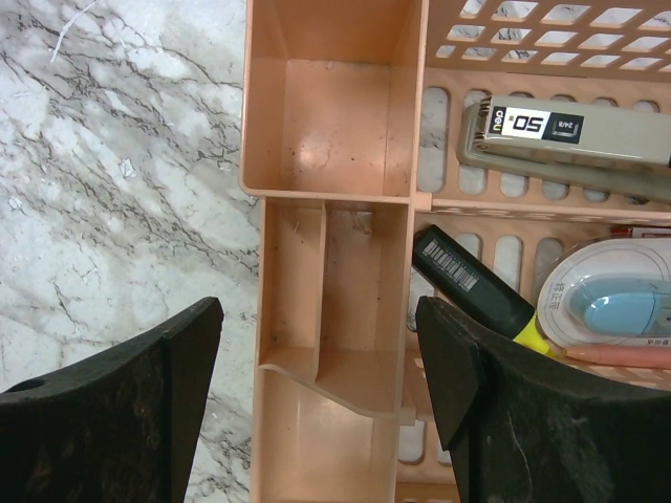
Looking at this photo, what's the depth of point (442,156)? Tell me briefly. It's about 232 millimetres away.
Let me know the depth of point (188,170). Tell me briefly. The depth is 234 millimetres.
I want the one farther from the camera, point (606,109) or point (328,468). Tell me briefly. Point (328,468) is further away.
The stapler located at (566,131) is how far from the camera? Tell me briefly. About 188 millimetres from the camera.
How far off is the pale blue tape dispenser located at (619,304) from the stapler located at (566,131)? Tell me briefly. ~90 millimetres
Report the depth value at the pale blue tape dispenser located at (619,304). Tell me briefly. Maybe 203 millimetres.
